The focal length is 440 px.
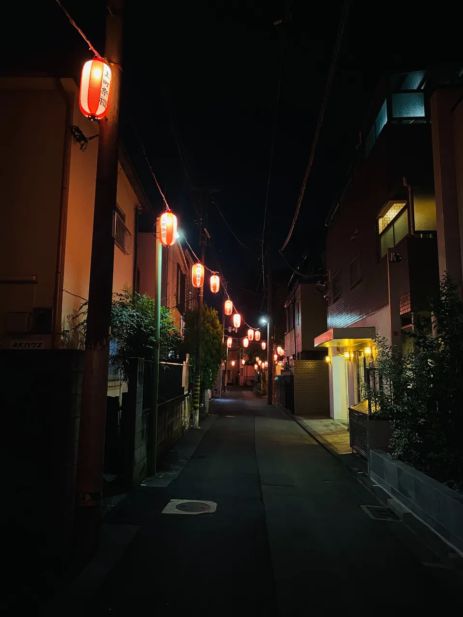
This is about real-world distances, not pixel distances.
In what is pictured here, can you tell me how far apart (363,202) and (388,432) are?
8758 millimetres

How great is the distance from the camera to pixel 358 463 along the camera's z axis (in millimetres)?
10383

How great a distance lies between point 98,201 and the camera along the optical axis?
573cm

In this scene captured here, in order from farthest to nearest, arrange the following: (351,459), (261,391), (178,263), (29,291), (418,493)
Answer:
(261,391), (178,263), (351,459), (29,291), (418,493)

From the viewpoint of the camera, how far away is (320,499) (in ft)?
25.2

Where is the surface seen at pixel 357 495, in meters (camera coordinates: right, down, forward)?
(2.30, 3.42, 8.02)

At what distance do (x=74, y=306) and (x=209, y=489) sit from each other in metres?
4.66

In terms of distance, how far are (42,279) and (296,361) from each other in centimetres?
1793

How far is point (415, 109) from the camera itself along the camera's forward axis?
13164 millimetres

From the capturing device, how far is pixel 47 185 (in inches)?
355

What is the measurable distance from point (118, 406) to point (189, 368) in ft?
38.8

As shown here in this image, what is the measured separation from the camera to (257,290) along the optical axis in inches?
1984

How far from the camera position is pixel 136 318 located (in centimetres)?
1060

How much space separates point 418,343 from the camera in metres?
7.10

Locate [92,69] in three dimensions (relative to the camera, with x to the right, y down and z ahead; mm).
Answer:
(-2072, -3566, 6539)

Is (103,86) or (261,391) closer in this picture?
(103,86)

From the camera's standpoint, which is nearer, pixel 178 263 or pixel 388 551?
pixel 388 551

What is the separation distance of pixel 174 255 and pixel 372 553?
66.8 feet

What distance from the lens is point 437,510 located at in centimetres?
567

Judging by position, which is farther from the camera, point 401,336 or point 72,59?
point 401,336

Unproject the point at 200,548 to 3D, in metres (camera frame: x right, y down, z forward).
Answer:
(-0.37, 2.90, 5.31)

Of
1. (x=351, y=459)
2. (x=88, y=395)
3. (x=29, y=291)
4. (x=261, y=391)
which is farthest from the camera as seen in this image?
(x=261, y=391)

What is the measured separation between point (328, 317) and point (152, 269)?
953 cm
